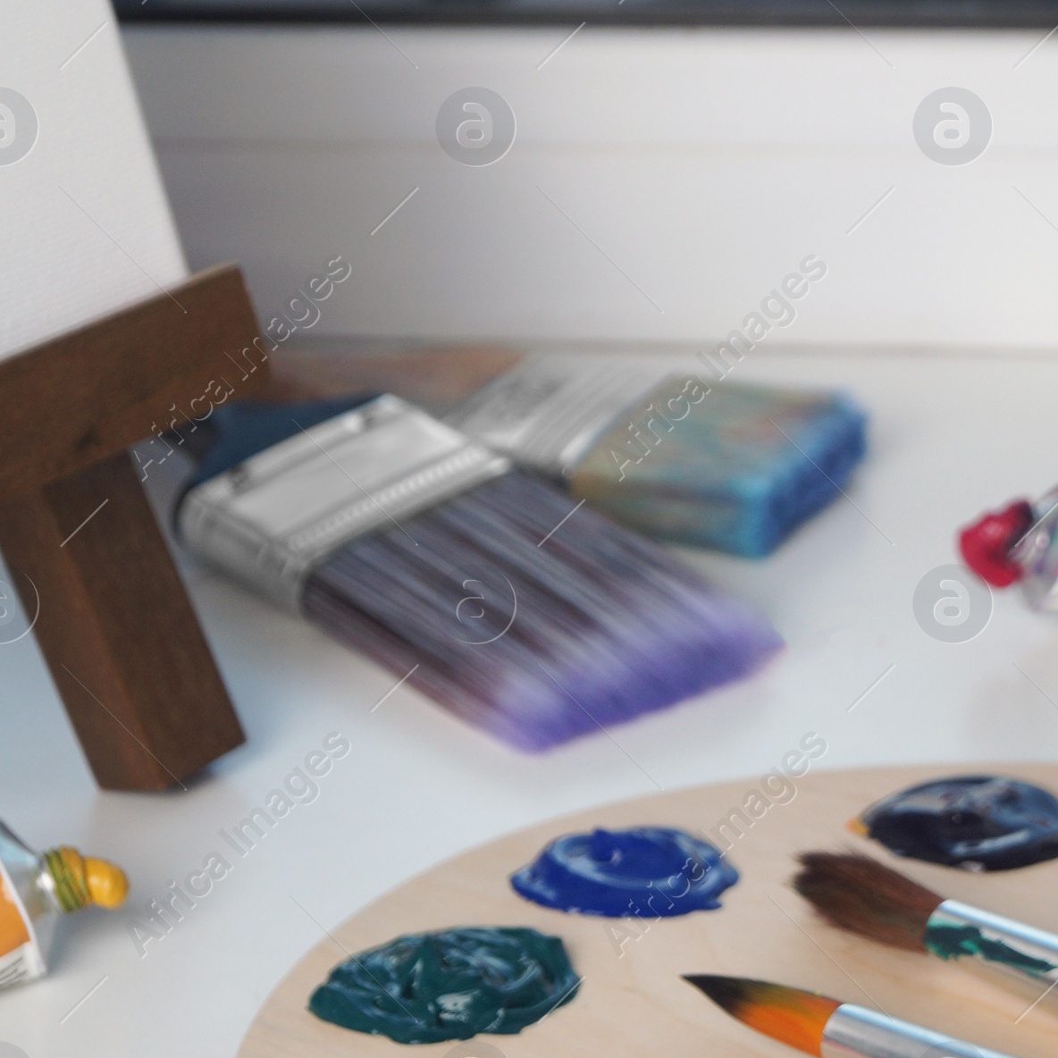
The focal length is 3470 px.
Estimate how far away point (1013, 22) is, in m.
0.628
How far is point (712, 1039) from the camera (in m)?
0.445
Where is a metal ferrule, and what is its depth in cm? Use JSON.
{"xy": [326, 494], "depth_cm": 56.9}
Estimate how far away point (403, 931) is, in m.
0.466
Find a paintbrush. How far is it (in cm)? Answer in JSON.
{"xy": [461, 567], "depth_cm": 54.7}
